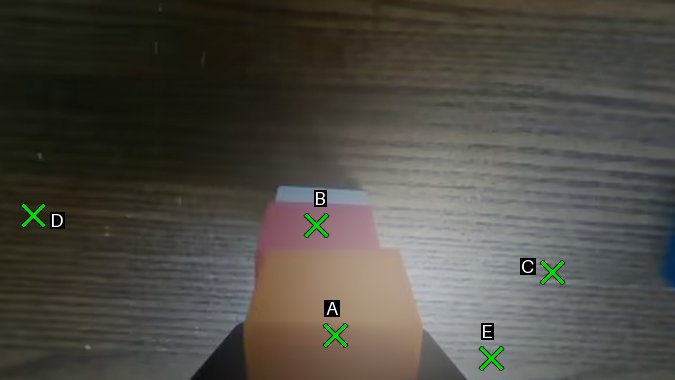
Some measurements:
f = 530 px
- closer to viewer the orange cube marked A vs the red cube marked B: the orange cube
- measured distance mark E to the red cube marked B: 0.089 m
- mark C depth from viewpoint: 0.167 m
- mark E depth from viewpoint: 0.176 m
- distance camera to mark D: 0.155 m
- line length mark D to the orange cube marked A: 0.120 m
